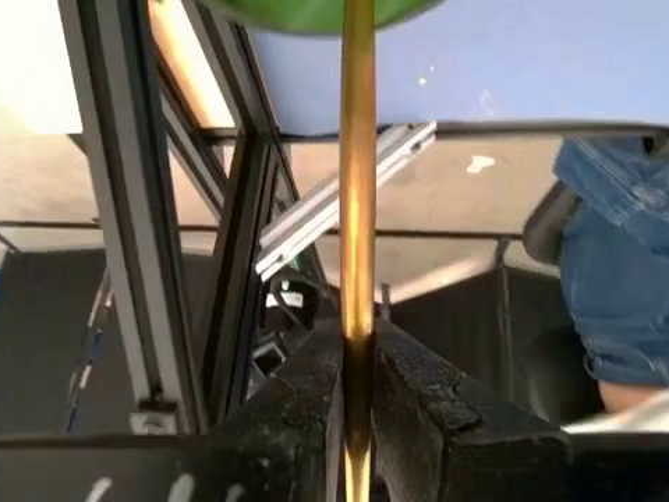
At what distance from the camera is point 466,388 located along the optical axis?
6.8 centimetres

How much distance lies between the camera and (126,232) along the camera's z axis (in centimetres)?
15.5

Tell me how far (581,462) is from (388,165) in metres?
0.27

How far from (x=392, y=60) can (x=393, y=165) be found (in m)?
0.07

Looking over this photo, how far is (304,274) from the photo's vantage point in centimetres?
49.2

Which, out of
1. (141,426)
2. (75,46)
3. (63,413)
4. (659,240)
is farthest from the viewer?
(63,413)

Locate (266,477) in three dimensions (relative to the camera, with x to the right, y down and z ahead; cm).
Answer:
(-0.5, 1.8, 3.5)

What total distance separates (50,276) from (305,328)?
2.83m

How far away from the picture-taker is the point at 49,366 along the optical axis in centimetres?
245.3

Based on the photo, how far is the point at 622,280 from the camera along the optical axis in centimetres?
68.0

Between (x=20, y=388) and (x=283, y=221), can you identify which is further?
(x=20, y=388)

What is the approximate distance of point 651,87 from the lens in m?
0.26

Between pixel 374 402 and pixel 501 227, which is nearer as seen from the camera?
pixel 374 402

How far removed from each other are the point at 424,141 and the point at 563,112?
8.4 centimetres

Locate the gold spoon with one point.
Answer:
[356,181]

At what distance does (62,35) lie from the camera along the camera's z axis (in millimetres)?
237

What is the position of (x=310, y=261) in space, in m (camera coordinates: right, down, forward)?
(-0.027, 0.011, 0.487)

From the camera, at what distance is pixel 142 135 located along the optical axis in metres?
0.15
